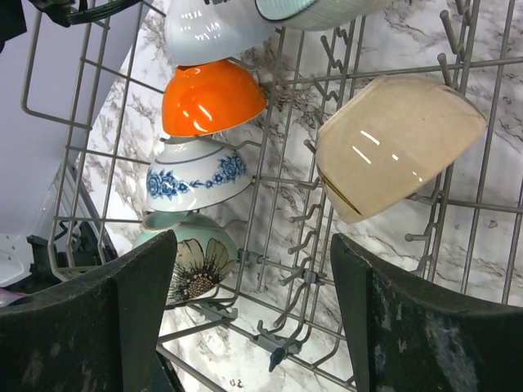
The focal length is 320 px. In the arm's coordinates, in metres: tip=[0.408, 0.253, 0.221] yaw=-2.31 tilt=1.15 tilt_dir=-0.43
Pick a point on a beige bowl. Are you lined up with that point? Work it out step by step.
Beige bowl: at (396, 147)
Where the gripper would land if lowered straight down: (377, 247)
Offset right in the image ≈ 0.054 m
Offset up in the image ≈ 0.052 m
Image right, in the arm's axes = (cos(yaw), sin(yaw)) = (cos(-2.31), sin(-2.31)) = (-0.674, -0.739)
Image up, in the arm's axes = (-sin(yaw), cos(yaw)) = (0.739, -0.674)
Move = offset right × image right + offset up × image up = 0.054 × (-0.674, -0.739) + 0.052 × (0.739, -0.674) = (0.002, -0.075) m
New position = tip + move = (0.408, 0.253) + (0.002, -0.075) = (0.410, 0.178) m
Length of the move = √(0.002² + (-0.075)²) = 0.075 m
Lined up (within 0.02 m)? 0.075 ≥ 0.02, so no
